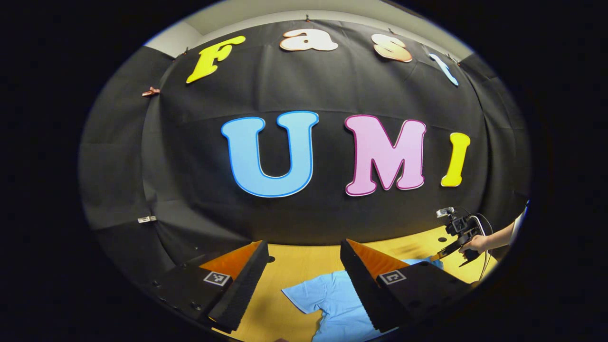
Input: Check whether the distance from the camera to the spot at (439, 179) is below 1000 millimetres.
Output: Yes
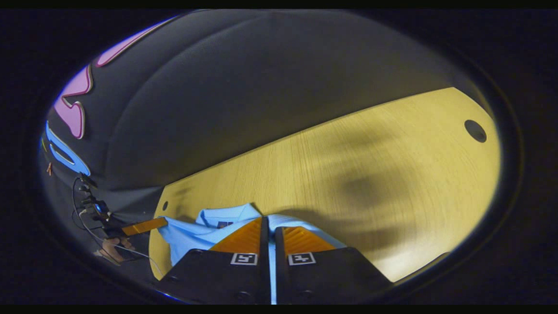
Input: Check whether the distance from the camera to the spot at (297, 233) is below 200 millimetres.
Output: Yes
